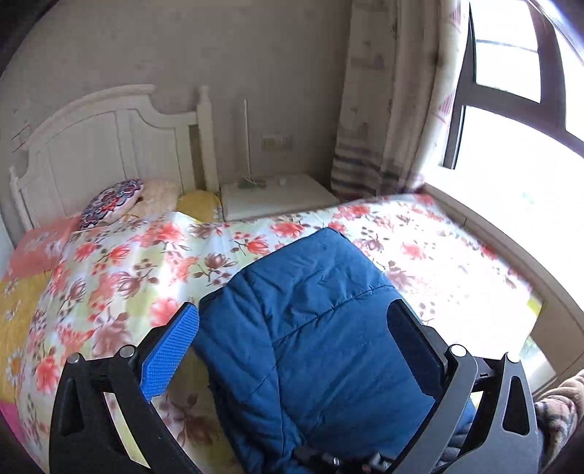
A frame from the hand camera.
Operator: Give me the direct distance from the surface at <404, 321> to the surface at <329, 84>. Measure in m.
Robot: 1.36 m
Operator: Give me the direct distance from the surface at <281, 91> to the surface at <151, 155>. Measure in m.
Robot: 0.76 m
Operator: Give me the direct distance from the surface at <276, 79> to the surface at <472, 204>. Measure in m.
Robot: 1.09 m
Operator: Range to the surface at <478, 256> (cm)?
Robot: 46 cm
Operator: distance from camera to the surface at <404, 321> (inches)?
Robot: 3 in
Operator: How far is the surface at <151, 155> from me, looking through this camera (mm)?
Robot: 922 mm
